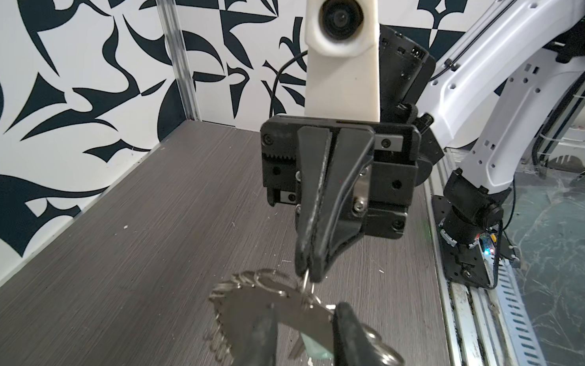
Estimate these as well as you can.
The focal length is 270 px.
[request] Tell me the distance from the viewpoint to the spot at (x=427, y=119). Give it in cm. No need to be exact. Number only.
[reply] 26
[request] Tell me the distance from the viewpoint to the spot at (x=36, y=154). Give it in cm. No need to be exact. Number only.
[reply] 51
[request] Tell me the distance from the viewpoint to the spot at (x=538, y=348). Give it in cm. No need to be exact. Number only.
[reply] 38
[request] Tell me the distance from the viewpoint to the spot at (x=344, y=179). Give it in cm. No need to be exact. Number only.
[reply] 13
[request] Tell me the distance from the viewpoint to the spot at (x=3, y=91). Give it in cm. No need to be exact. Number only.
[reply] 45
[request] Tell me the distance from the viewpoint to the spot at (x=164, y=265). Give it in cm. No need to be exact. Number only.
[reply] 49
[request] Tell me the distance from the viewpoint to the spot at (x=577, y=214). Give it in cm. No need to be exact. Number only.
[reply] 56
